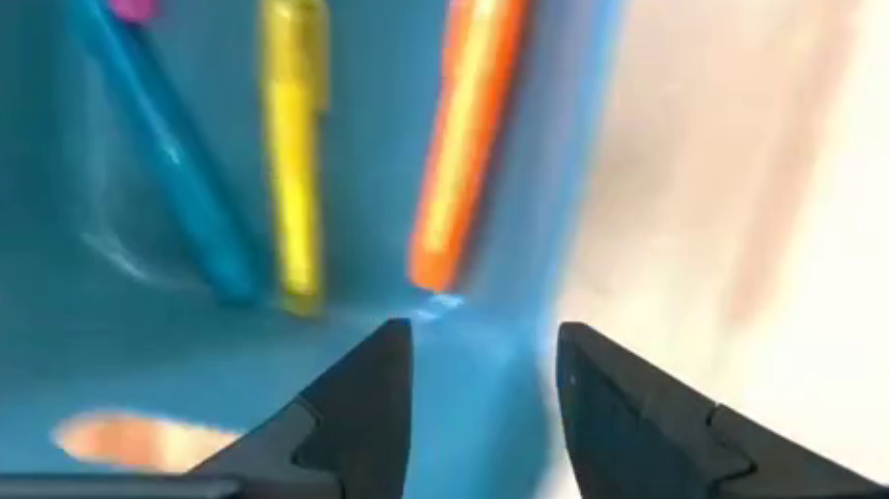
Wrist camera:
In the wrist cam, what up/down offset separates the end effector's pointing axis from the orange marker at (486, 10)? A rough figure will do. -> Up: 6 centimetres.
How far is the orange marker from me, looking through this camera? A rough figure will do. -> 15 centimetres.
